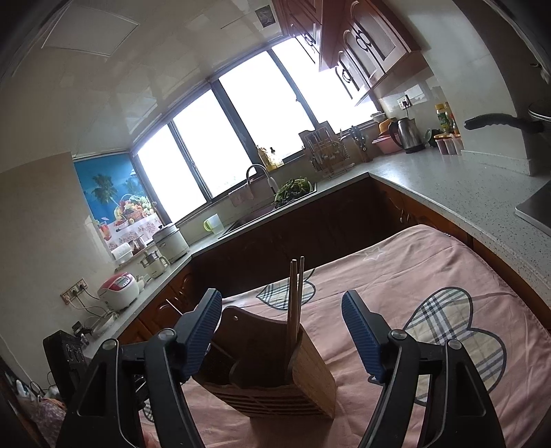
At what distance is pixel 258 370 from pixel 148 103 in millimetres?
2324

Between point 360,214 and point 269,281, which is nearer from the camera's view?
point 360,214

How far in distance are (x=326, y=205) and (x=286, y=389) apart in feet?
3.92

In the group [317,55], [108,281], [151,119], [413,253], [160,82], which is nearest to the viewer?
[413,253]

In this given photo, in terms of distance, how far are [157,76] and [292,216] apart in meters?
1.65

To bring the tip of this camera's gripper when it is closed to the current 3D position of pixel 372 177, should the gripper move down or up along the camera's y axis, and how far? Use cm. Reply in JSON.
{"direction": "up", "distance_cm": 37.4}

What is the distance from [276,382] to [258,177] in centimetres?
178.2

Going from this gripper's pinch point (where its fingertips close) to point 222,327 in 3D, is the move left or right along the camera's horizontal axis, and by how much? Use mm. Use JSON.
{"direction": "left", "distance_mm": 74}

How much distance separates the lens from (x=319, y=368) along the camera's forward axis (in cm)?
21.5

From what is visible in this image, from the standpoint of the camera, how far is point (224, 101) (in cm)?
179.0

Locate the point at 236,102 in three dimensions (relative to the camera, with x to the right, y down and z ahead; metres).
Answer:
(-0.437, -1.348, 1.805)

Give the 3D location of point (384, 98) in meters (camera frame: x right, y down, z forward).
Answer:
(0.912, -1.205, 1.397)

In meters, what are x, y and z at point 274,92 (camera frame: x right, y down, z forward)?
(-0.049, -1.392, 1.719)

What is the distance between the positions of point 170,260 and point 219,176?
3.292 feet

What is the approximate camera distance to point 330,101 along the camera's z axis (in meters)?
1.67

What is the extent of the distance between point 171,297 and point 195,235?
3.411 feet

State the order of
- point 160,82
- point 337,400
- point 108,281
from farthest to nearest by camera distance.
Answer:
1. point 160,82
2. point 108,281
3. point 337,400

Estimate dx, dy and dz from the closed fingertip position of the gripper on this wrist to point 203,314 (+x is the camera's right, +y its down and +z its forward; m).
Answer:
(-0.038, 0.001, -0.037)

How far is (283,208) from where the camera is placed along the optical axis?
136.8cm

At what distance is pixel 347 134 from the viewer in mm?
1464

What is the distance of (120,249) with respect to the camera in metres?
1.50

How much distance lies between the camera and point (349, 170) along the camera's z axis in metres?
1.50

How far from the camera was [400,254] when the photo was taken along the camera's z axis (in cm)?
43.7

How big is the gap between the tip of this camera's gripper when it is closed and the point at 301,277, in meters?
0.07

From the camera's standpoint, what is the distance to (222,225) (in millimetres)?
1879

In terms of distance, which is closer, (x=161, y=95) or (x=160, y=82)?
(x=160, y=82)
